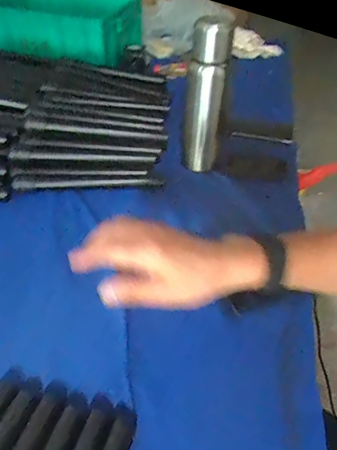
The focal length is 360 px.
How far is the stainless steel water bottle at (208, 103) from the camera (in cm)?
59.4
